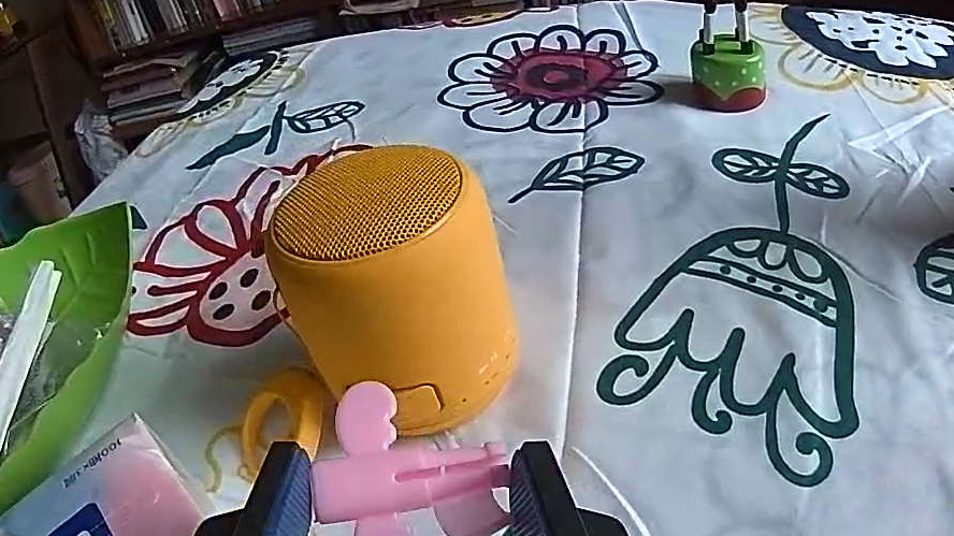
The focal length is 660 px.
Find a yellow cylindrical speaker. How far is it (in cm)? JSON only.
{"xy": [385, 255], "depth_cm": 17.5}
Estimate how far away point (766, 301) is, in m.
0.23
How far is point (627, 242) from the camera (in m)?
0.27
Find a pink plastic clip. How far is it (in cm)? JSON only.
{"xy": [372, 482], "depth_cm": 12.4}
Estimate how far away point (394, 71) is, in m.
0.48
